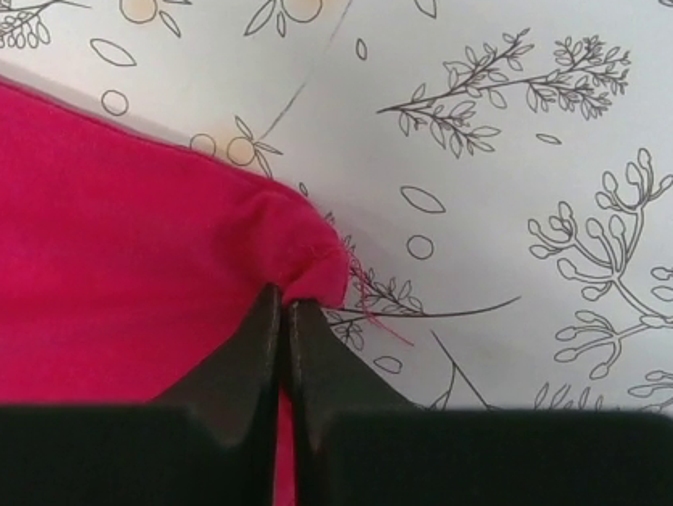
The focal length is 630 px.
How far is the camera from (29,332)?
0.496 ft

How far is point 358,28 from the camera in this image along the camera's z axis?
13.9cm

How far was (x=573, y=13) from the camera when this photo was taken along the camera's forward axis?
139 mm

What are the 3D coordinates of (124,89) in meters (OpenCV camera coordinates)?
(-0.049, -0.038, 0.142)

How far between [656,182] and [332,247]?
7.6 cm

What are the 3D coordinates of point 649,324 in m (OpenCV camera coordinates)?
(0.075, 0.017, 0.157)

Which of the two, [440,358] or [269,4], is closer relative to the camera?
[269,4]

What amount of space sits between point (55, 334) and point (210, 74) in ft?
0.241

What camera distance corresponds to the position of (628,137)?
14.6 centimetres

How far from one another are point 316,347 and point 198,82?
7.2cm

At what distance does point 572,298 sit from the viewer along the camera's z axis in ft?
0.510

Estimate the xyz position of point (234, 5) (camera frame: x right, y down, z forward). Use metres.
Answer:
(-0.023, -0.056, 0.138)

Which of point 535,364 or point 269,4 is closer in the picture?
point 269,4

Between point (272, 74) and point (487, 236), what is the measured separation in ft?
0.205

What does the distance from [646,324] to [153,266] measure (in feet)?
0.388

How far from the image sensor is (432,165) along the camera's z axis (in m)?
0.147

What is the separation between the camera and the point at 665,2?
0.139m

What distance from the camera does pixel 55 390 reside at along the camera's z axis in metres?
0.155

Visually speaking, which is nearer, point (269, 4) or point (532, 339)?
point (269, 4)

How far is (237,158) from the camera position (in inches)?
5.75

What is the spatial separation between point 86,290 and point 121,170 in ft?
0.102
